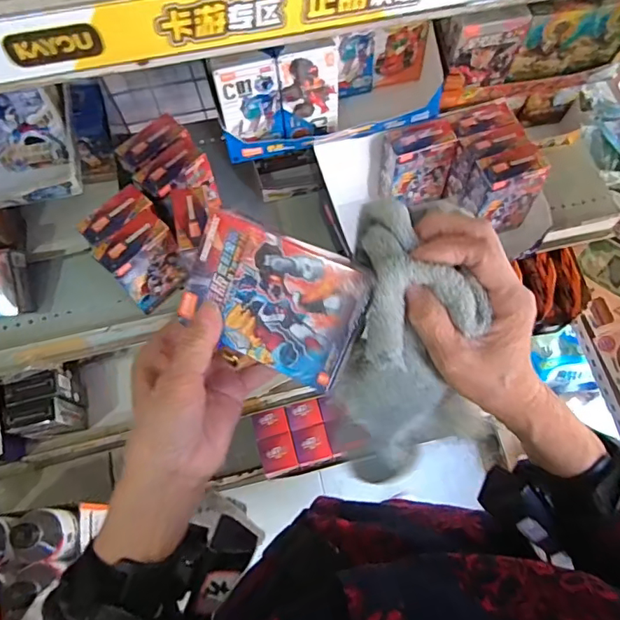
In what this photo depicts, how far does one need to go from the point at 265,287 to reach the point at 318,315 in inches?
1.40

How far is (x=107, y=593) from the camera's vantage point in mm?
286

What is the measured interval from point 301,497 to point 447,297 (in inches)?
43.33

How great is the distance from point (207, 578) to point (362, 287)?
208 millimetres

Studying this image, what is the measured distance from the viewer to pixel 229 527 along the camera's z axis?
33.5 centimetres

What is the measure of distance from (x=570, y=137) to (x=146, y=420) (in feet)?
2.16

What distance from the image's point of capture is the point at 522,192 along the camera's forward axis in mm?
572

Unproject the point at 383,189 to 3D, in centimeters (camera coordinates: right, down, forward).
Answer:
(9.2, -14.7, 63.8)

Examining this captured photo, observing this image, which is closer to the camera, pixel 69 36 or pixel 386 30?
pixel 69 36

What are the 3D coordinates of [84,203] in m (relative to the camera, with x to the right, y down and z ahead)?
(-0.285, -0.135, 0.679)

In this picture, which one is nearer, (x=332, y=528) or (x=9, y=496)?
(x=332, y=528)

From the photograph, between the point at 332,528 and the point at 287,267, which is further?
the point at 332,528

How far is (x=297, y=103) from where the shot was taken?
0.51m

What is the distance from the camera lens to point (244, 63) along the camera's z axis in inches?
18.29

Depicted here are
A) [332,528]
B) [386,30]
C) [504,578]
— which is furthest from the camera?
[386,30]

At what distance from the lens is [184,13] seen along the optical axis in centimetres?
27.2

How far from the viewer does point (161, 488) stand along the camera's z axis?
11.55 inches

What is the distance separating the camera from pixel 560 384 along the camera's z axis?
1.19 m

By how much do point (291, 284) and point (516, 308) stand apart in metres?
0.13

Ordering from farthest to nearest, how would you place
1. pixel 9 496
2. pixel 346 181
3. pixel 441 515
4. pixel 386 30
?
1. pixel 9 496
2. pixel 346 181
3. pixel 386 30
4. pixel 441 515

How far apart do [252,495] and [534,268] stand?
0.87m

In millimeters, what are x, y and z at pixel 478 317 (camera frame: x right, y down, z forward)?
(95, 4, 283)

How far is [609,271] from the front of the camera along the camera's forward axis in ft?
2.73
